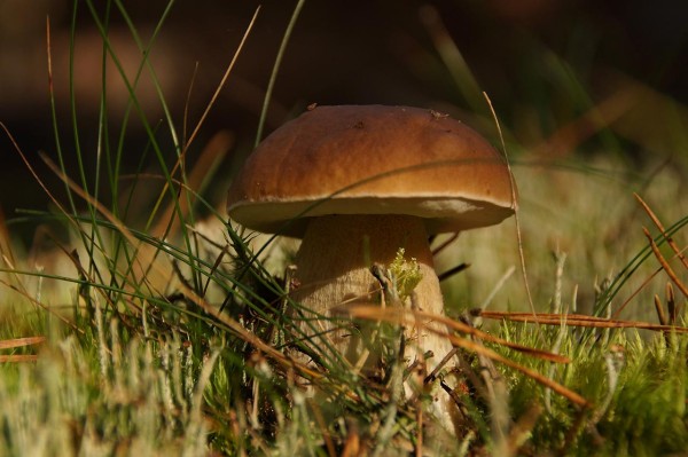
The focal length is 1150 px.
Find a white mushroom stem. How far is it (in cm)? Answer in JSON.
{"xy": [356, 284], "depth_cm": 33.2}
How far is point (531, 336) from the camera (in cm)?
32.7
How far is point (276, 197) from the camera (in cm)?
30.6
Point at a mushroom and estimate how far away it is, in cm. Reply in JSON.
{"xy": [370, 211], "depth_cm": 31.7}
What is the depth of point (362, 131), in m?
0.308
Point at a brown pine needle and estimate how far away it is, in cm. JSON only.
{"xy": [447, 321], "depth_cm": 27.7}
